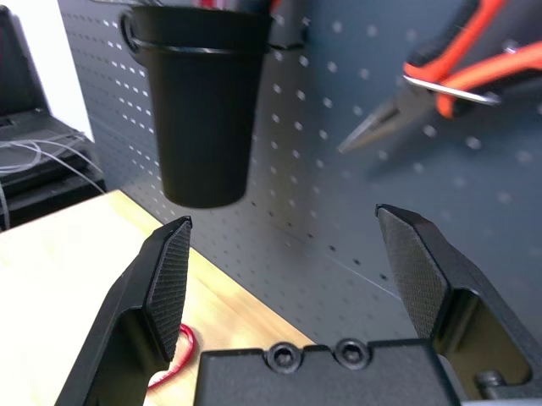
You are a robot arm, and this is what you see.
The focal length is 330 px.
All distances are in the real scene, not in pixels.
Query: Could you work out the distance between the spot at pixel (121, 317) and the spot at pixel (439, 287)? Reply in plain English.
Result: A straight line from the spot at pixel (121, 317) to the spot at pixel (439, 287) would be 7.9 cm long.
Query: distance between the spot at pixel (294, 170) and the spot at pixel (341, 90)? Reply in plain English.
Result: distance from the spot at pixel (294, 170) to the spot at pixel (341, 90) is roughly 8.1 cm
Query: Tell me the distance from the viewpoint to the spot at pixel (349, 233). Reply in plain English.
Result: The camera's distance to the spot at pixel (349, 233) comes out to 26.6 cm.
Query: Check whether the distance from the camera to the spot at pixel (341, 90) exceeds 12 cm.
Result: yes
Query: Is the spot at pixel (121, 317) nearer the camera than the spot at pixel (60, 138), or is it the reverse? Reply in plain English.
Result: Of the spot at pixel (121, 317) and the spot at pixel (60, 138), the shallower in depth is the spot at pixel (121, 317).
